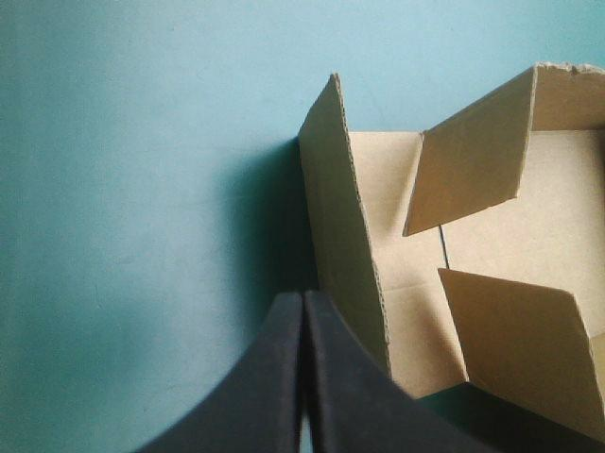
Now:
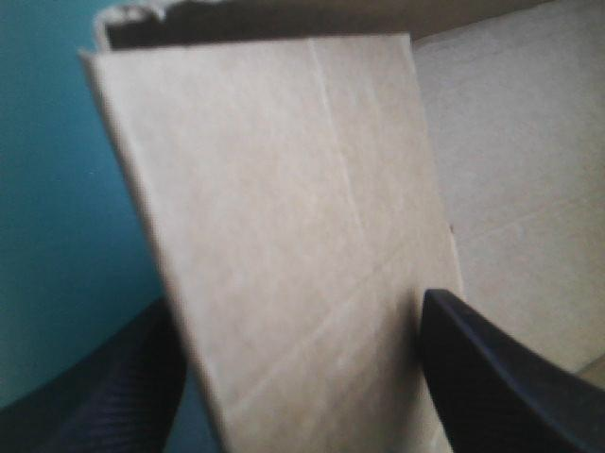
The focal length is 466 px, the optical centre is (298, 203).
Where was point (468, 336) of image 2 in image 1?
on the gripper
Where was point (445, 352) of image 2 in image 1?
on the gripper
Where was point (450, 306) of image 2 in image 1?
on the gripper
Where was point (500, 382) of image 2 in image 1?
on the gripper
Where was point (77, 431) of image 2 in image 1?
on the gripper
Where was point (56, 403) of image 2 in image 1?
on the gripper
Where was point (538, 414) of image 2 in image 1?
on the gripper
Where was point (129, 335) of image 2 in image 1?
on the gripper
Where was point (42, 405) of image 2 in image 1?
on the gripper
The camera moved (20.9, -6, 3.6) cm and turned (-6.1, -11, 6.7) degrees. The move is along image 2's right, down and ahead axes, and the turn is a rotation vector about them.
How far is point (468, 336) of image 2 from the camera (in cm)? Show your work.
Match in image 1: it moves with the camera, so can't triangulate
Depth by eye ≈ 9.1 cm
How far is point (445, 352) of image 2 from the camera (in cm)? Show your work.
Match in image 1: it moves with the camera, so can't triangulate
Depth by eye ≈ 10.3 cm
